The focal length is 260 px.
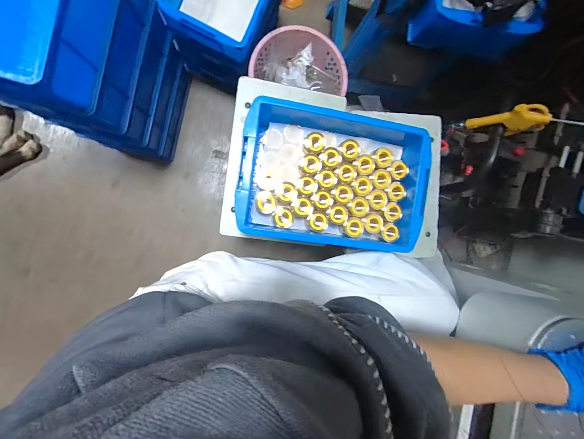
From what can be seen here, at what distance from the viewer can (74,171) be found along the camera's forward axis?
92.0 centimetres

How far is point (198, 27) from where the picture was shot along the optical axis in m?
0.679

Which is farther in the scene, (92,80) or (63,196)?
(63,196)

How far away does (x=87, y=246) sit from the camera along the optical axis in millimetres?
931

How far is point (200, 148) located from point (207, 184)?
13.8 centimetres

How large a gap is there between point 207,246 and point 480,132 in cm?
89.7

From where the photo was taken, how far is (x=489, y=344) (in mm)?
405

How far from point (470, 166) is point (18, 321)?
1.505 meters

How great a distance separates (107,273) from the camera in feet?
2.985

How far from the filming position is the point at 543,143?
64.7 cm

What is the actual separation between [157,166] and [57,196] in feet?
1.208

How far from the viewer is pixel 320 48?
0.778 meters

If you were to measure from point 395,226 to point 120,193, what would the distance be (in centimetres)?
94.1

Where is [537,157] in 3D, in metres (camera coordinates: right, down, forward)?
(0.611, -0.155, 0.646)

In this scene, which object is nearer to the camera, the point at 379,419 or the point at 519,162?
the point at 379,419

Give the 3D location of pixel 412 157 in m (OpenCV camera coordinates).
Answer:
(0.245, -0.126, 0.528)

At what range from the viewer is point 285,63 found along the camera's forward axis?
0.845m

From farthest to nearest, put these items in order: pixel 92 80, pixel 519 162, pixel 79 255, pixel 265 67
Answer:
pixel 79 255
pixel 265 67
pixel 519 162
pixel 92 80

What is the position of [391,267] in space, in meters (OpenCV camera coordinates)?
(0.185, 0.089, 0.482)

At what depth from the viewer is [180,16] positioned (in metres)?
0.659

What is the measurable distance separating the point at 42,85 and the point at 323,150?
17.52 inches

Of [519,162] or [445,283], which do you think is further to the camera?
[519,162]

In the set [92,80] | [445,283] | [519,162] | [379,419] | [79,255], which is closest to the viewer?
[379,419]
